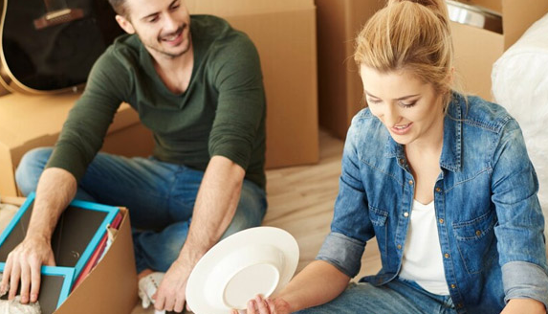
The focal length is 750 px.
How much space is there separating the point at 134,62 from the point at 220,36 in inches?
8.6

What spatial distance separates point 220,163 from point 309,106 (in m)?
0.70

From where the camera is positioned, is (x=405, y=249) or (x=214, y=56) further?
(x=214, y=56)

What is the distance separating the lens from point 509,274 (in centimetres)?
113

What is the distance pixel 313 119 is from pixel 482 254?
108 cm

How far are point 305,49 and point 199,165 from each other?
51 cm

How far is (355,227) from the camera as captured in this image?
4.33 feet

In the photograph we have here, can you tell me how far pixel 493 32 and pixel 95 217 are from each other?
3.34 feet

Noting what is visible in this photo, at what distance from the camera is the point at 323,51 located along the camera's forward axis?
2.37m

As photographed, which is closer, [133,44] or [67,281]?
[67,281]

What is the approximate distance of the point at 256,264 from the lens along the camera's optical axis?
1.13 m

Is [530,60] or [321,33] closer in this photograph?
[530,60]

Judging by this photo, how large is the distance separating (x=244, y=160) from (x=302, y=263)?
379 mm

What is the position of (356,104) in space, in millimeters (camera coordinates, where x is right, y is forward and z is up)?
(257, 2335, 163)

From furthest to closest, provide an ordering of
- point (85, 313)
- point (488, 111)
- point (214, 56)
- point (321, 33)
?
point (321, 33)
point (214, 56)
point (85, 313)
point (488, 111)

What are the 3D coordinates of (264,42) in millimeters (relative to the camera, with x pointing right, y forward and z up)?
(-28, 2158, 331)

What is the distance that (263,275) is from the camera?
1159 millimetres

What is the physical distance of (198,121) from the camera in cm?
182

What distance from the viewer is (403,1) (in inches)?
43.1

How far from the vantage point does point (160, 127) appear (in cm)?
185

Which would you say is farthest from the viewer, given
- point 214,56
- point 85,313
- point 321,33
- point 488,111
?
point 321,33

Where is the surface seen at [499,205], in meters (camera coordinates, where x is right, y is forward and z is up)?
(0.35, 1.16, -0.07)

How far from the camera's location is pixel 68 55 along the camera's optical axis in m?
2.20
